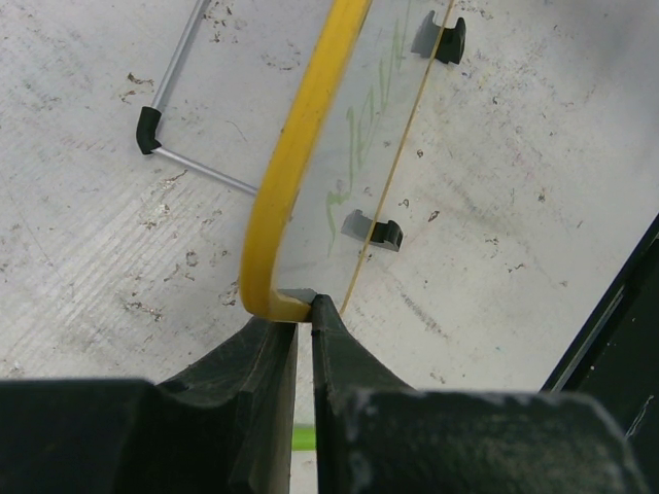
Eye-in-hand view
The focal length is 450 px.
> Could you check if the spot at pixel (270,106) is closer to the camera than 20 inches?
Yes.
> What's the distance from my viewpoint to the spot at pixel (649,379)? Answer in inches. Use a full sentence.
The depth at the spot at pixel (649,379) is 14.7 inches.
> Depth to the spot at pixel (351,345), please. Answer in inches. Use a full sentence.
The spot at pixel (351,345) has a depth from the camera of 3.9 inches.
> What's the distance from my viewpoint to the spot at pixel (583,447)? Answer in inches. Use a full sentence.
The estimated depth of the spot at pixel (583,447) from the camera is 1.3 inches.
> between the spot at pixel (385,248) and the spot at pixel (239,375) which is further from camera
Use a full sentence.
In this photo, of the spot at pixel (385,248) and the spot at pixel (239,375), the more distant one is the spot at pixel (385,248).
